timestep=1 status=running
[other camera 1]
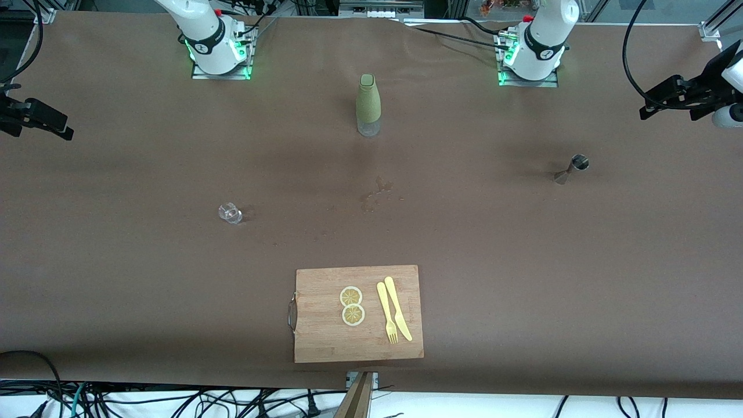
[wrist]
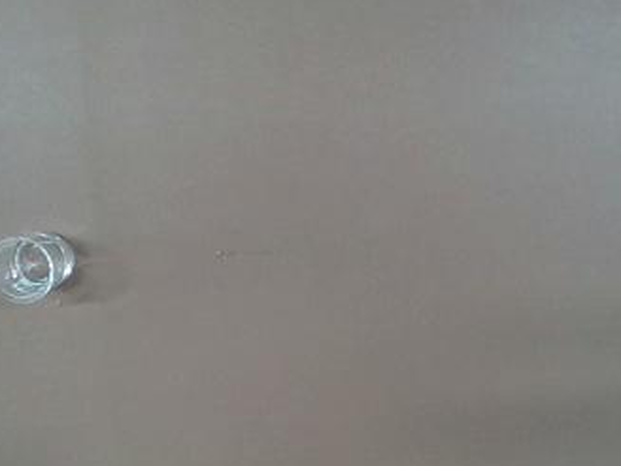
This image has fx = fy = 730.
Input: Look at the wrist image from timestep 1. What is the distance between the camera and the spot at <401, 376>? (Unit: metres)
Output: About 0.594m
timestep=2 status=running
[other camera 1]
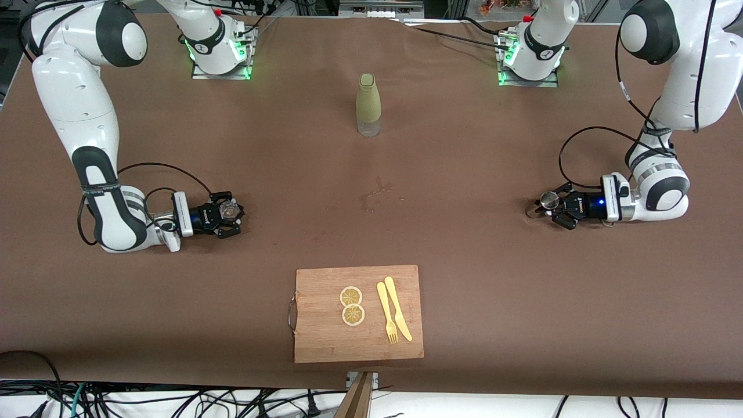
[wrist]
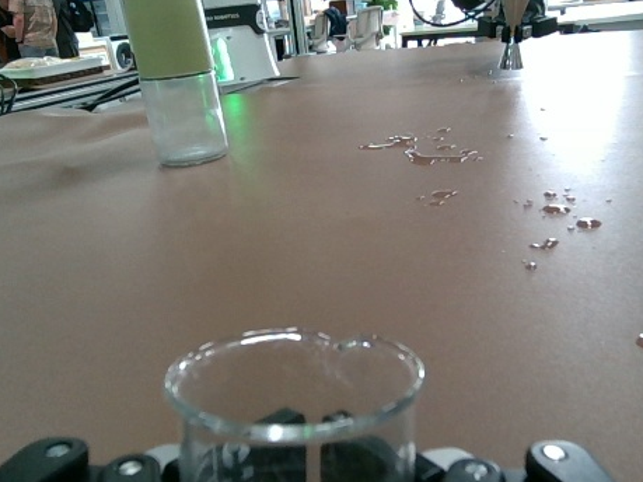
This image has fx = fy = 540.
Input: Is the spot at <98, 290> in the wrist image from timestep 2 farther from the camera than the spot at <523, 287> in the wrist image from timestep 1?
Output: No
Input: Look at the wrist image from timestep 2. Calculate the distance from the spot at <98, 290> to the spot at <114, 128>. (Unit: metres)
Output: About 0.535m
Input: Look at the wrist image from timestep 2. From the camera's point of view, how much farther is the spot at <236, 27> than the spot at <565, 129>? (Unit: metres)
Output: About 0.508m
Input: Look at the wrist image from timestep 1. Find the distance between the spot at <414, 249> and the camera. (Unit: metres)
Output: About 0.584m
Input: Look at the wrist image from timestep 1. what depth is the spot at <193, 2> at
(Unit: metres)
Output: About 0.561m
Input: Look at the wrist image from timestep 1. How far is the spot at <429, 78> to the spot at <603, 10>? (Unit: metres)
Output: About 0.139m
